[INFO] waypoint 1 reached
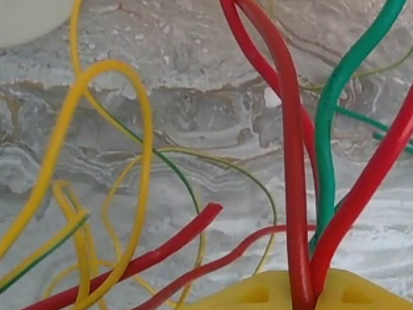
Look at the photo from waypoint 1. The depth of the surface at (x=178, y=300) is 24 cm.
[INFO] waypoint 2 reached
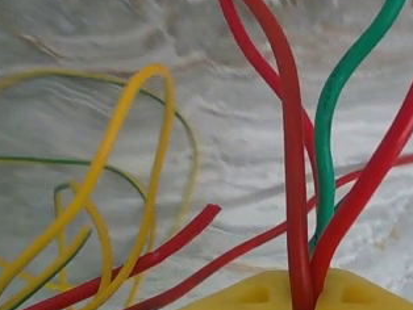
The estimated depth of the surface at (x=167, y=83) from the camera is 20 cm.
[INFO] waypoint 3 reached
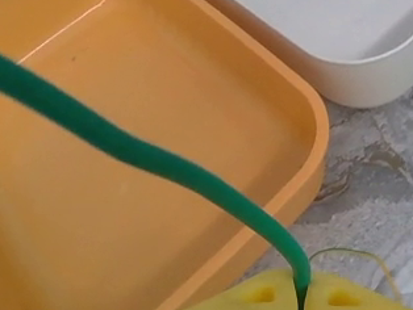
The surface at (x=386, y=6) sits 42 cm from the camera.
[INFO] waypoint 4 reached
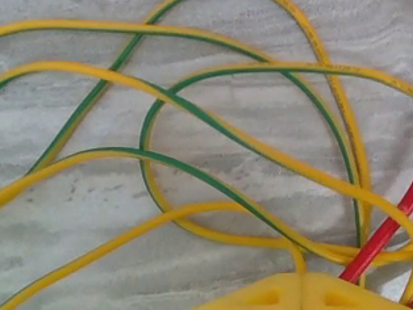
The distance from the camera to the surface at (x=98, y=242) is 11 cm.
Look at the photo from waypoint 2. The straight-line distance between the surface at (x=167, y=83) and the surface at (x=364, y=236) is 10 cm.
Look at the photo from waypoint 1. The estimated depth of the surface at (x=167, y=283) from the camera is 24 cm.
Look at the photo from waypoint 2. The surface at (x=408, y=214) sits 20 cm from the camera.
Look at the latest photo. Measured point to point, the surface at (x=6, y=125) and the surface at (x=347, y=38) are 7 cm apart.
